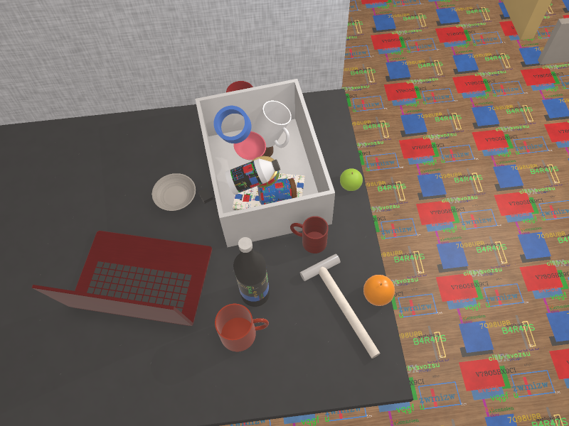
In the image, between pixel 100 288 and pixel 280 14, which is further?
pixel 280 14

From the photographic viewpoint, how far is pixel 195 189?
1.585 m

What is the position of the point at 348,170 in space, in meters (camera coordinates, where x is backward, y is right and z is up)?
(-1.566, 0.183, 0.121)

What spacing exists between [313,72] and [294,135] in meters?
0.268

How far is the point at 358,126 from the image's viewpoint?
9.023 ft

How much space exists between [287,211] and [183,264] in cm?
32.2

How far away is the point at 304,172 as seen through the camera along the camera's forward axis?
163.1 cm

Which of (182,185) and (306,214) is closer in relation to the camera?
(306,214)

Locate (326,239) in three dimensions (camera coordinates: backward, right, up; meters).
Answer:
(-1.478, 0.114, -0.072)

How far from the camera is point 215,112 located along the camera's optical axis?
1.618 metres

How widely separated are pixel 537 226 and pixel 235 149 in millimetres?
1577

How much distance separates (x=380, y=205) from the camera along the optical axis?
8.287 feet

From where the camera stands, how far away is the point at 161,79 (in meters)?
1.773

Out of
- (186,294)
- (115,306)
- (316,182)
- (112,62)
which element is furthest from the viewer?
(112,62)

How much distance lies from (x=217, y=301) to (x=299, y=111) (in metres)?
0.603

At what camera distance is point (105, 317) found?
143.2cm

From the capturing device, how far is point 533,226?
245.3 centimetres
